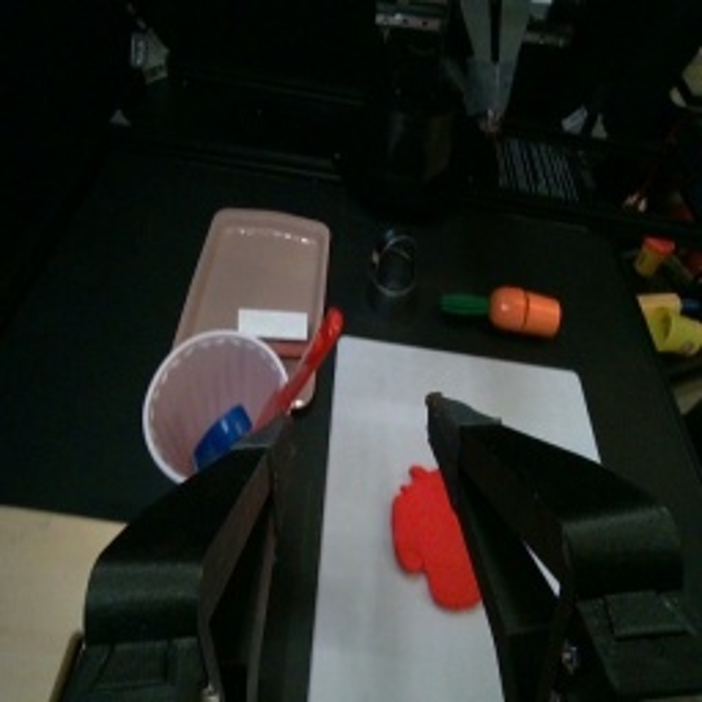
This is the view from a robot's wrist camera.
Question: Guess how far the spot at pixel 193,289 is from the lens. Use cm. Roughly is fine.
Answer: 47 cm

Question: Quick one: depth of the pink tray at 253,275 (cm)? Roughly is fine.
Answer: 50 cm

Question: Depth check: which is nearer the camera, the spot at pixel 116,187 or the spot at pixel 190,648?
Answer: the spot at pixel 190,648

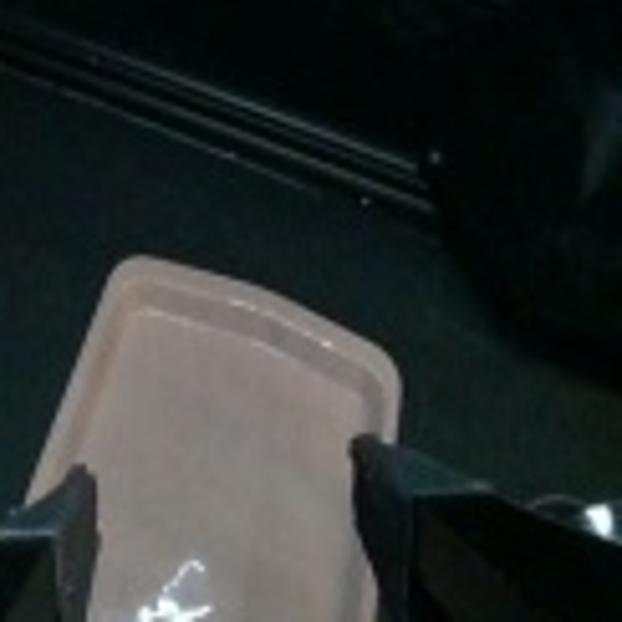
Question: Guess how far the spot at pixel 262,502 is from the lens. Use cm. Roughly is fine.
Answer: 36 cm

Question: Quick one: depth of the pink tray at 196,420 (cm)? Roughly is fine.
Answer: 37 cm

